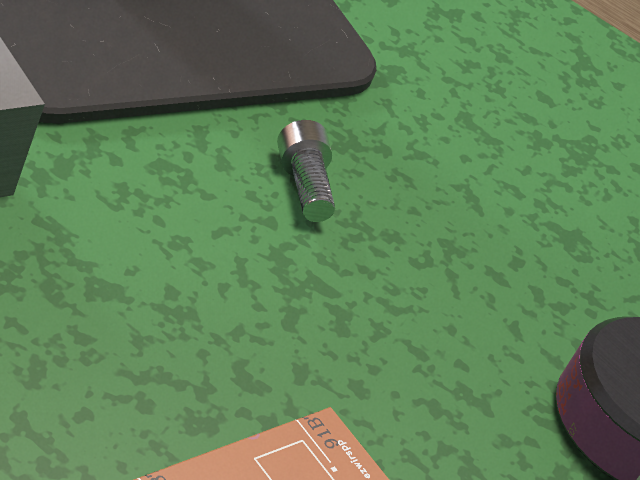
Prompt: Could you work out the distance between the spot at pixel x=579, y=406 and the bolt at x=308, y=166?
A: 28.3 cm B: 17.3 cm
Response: B: 17.3 cm

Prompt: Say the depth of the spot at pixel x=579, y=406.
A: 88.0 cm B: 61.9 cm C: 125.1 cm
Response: A: 88.0 cm

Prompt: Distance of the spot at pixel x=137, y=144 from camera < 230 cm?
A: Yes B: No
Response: A: Yes

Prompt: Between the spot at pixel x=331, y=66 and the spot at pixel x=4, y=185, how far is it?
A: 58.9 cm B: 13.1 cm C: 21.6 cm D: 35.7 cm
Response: C: 21.6 cm

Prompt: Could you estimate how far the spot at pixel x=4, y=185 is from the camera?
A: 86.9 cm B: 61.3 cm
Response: A: 86.9 cm

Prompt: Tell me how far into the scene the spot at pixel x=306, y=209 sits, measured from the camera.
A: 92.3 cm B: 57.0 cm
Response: A: 92.3 cm

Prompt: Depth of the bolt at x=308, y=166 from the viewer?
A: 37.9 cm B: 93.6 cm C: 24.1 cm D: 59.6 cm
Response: B: 93.6 cm

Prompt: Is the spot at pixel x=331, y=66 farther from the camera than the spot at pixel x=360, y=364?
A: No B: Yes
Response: B: Yes

